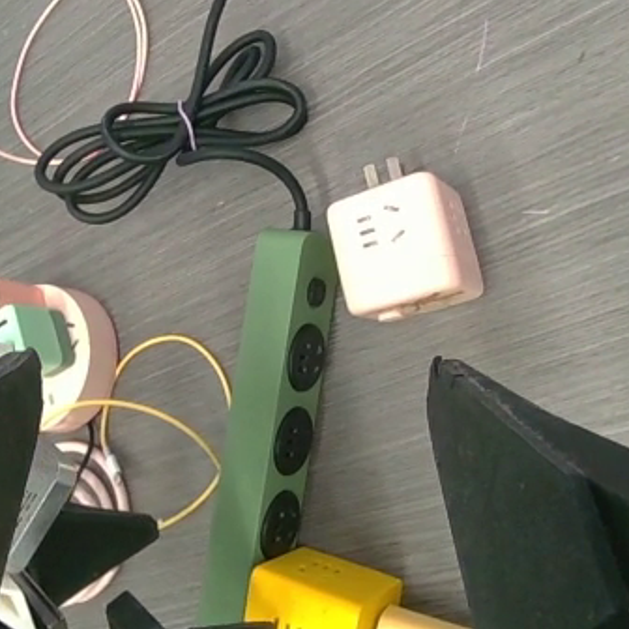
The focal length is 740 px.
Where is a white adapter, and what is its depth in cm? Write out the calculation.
Pixel: (399, 233)
Edge pixels: (336, 253), (465, 220)
Span in pixels = sqrt((465 - 336)^2 + (253 - 220)^2) = 133 px
Real span: about 6.4 cm
Depth = focal length * real span / span in pixels = 740 * 6.4 / 133 = 35.6 cm
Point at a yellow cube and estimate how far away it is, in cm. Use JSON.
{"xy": [324, 601], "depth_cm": 33.9}
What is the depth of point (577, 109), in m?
0.36
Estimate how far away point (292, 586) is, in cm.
34.9
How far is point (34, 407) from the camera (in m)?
0.15
